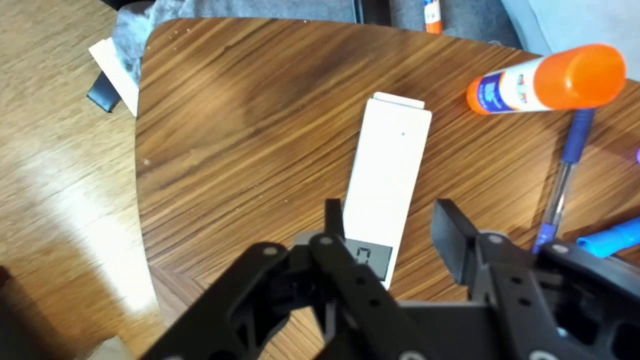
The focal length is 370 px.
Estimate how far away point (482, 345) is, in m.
0.083
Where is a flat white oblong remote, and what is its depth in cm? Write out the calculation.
Pixel: (386, 177)
Edges: (349, 182), (412, 196)
Apparent span = √((412 - 349)² + (196 - 182)²) = 65 px
Physical span ≈ 4.5 cm
Depth = focal length × physical span / apparent span = 370 × 4.5 / 65 = 25.6 cm
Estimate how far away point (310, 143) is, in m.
0.260
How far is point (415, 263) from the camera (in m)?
0.277
